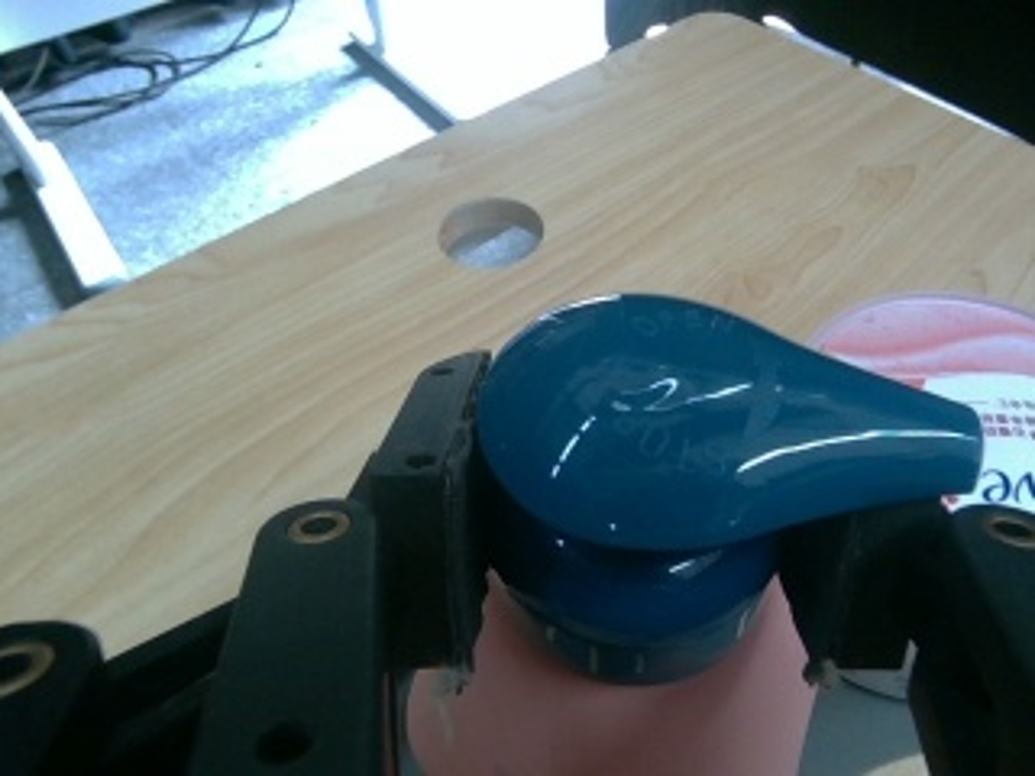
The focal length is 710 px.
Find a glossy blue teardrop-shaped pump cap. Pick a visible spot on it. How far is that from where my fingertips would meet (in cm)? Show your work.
Where the fingertips would meet: pixel (619, 435), depth ≈ 11.4 cm
Glossy blue teardrop-shaped pump cap: pixel (680, 434), depth ≈ 7.7 cm
Ahead = object depth − fingertip depth = 7.7 − 11.4 = -3.7 cm
Right of the fingertips ≈ 0.4 cm
Down from the fingertips ≈ -0.2 cm
Total distance = √(ahead² + right² + down²) = √((-3.7)² + 0.4² + (-0.2)²) = 3.7 cm
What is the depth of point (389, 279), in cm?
31.3
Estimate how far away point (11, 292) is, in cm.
118.5
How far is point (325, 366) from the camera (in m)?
0.28
